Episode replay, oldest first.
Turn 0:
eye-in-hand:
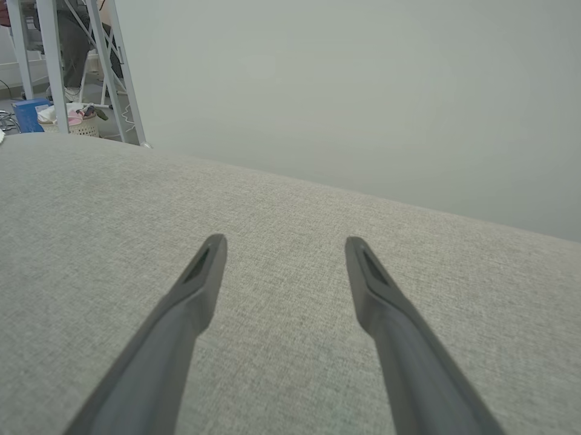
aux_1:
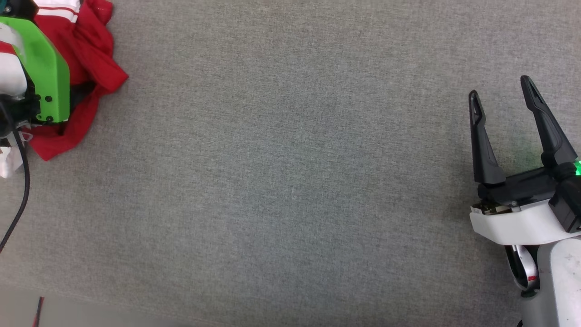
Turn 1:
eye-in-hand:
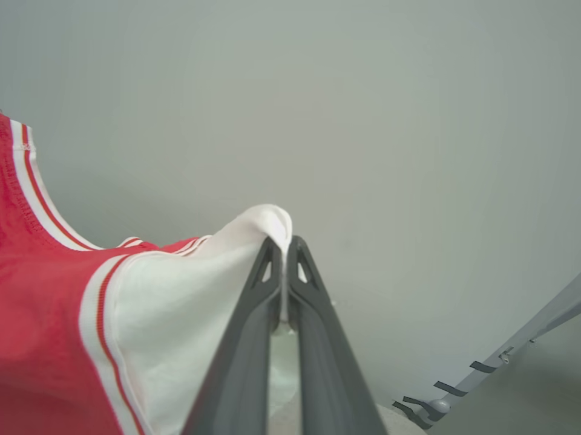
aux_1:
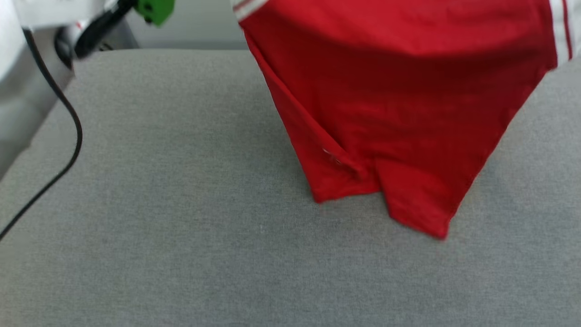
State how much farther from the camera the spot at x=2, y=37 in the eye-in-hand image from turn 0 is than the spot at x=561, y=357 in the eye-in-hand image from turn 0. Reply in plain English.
2.005 metres, approximately.
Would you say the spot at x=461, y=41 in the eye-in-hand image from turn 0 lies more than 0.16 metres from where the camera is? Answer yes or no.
yes
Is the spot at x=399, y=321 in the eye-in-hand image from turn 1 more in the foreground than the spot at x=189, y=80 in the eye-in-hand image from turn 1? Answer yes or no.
no
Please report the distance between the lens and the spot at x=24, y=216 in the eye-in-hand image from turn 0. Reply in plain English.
Roughly 0.213 metres.
